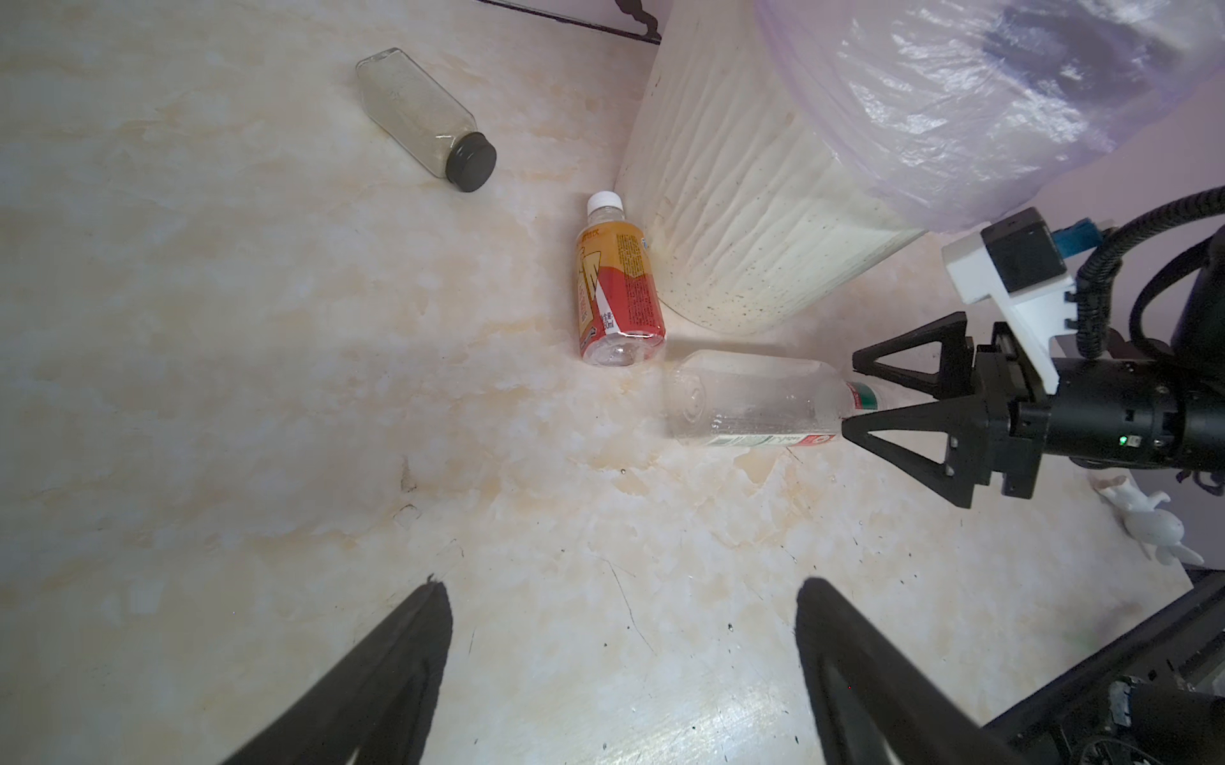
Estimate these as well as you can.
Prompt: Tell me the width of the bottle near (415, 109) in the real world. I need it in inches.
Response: roughly 2.0 inches

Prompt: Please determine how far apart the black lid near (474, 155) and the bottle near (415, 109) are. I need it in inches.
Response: roughly 2.1 inches

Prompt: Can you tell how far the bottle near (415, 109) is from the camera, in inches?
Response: roughly 12.7 inches

